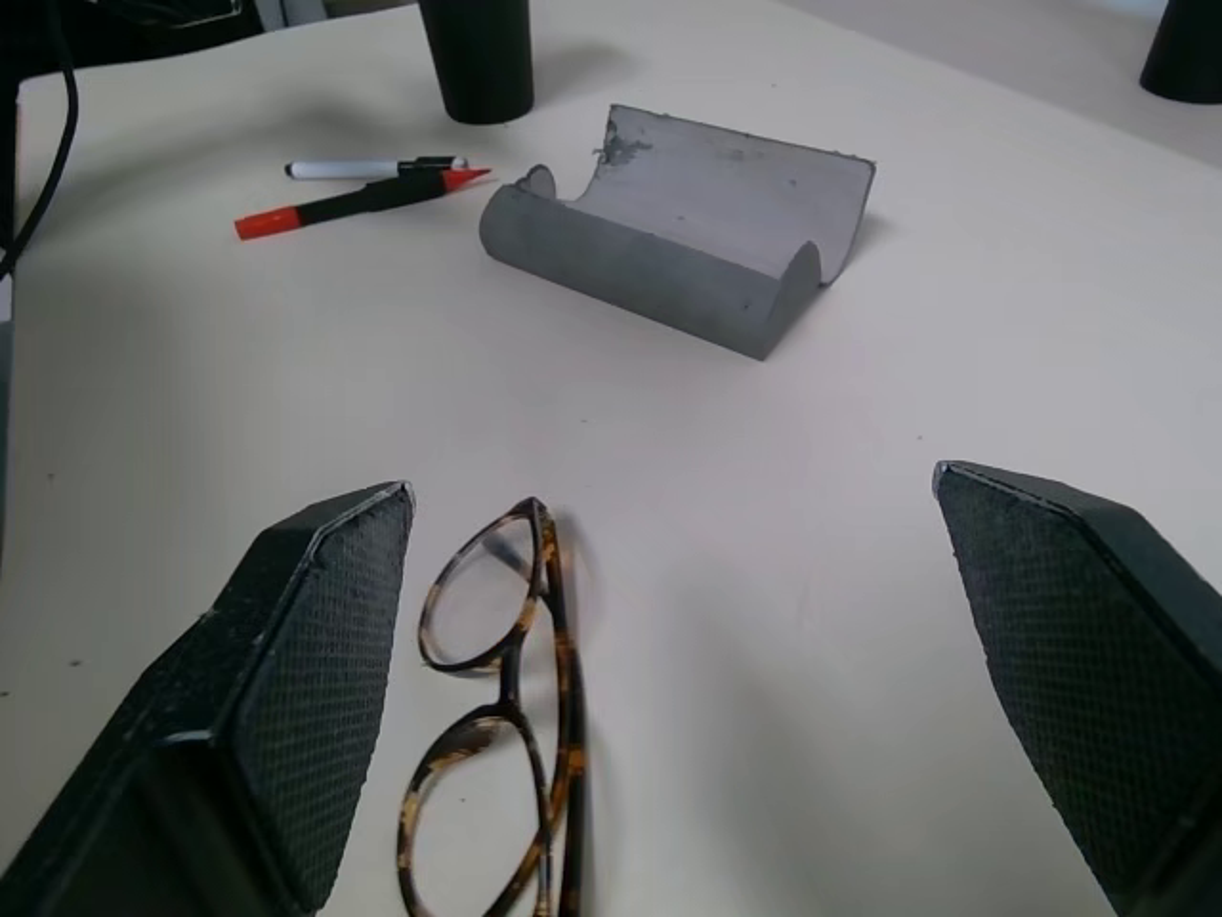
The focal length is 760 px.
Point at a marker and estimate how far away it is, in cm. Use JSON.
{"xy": [430, 182], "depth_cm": 41.4}
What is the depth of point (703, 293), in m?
0.305
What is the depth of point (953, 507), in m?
0.098
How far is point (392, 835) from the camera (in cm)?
18.1
